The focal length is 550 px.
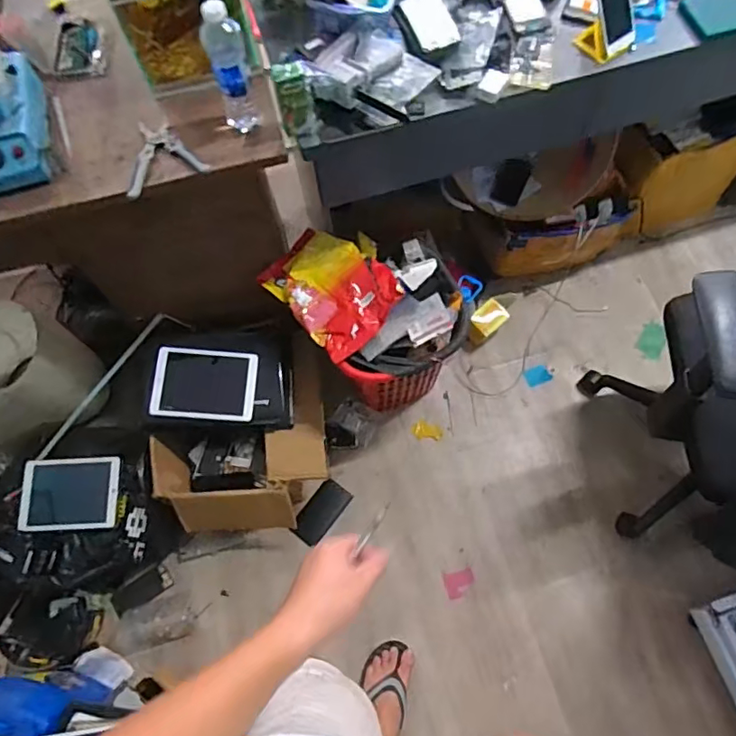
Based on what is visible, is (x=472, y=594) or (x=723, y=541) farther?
(x=472, y=594)

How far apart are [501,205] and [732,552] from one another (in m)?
0.96

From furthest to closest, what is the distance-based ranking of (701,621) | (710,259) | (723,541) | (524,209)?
(710,259), (524,209), (701,621), (723,541)

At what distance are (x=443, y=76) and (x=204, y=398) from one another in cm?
86.3

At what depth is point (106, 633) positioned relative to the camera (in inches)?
53.38

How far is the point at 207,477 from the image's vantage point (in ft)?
4.67

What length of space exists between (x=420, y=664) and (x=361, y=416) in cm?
63.1

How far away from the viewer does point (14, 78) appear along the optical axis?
35.95 inches

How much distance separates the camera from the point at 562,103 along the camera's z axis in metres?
1.32

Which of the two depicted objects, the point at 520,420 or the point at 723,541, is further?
the point at 520,420

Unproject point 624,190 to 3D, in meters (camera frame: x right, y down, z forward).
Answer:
(0.698, -0.483, 1.501)

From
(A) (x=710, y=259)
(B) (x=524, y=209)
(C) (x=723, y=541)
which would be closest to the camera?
(C) (x=723, y=541)

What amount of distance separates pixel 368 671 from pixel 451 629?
8.59 inches

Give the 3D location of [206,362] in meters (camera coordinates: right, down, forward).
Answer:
(-0.390, -0.013, 1.328)

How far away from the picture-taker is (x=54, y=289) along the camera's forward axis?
5.458ft

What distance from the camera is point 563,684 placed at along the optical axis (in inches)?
49.73

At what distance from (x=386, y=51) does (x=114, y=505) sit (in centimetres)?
115.7

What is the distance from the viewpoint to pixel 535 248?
4.999ft

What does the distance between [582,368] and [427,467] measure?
0.52 m

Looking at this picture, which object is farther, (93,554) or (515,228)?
(515,228)

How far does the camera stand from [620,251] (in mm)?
1773

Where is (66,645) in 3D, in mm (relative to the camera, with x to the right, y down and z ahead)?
(-701, 645, 1269)

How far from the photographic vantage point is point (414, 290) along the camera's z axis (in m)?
1.24
